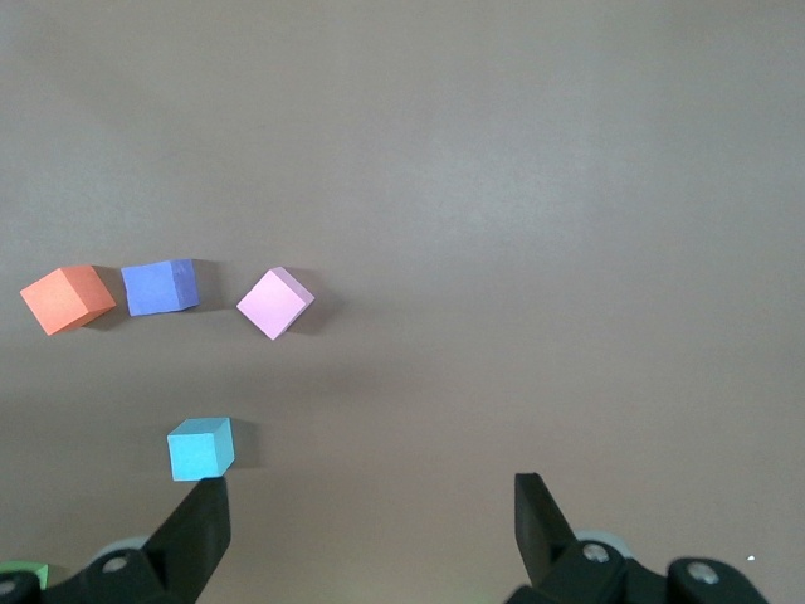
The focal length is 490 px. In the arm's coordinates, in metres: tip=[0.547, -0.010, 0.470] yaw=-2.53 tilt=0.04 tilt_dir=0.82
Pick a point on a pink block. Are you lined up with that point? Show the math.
Pink block: at (278, 298)
Going straight down, the gripper lands at: (406, 305)
Offset right in the image ≈ -0.148 m
Offset up in the image ≈ 0.016 m
Image right, in the arm's axes = (cos(yaw), sin(yaw)) = (cos(-2.53), sin(-2.53)) = (-0.819, -0.574)
Image up, in the arm's axes = (-sin(yaw), cos(yaw)) = (0.574, -0.819)
Move = offset right * image right + offset up * image up = -0.148 * (-0.819, -0.574) + 0.016 * (0.574, -0.819) = (0.130, 0.072) m
Target = tip + move = (0.547, -0.010) + (0.130, 0.072) = (0.677, 0.062) m
Distance to move = sqrt(0.130^2 + 0.072^2) = 0.149 m
Lined up (within 0.02 m)? 0.149 >= 0.02, so no
